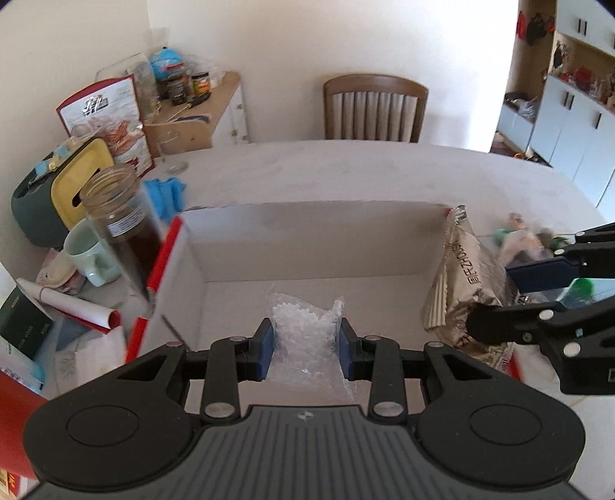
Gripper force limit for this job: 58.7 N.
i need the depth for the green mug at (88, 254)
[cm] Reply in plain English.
About 28.0 centimeters.

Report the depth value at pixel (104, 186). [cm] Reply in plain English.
19.6 centimeters or so.

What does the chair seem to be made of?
Brown wood

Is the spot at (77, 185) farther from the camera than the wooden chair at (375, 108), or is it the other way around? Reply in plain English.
The wooden chair lies farther out.

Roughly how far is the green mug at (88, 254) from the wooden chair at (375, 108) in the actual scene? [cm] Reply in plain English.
~116.5 centimeters

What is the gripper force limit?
58.7 N

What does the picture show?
A black gripper reaches over an open white box on a cluttered white table, with a clear plastic-wrapped item between its jaws and a chair behind the table.

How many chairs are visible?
There is one chair visible.

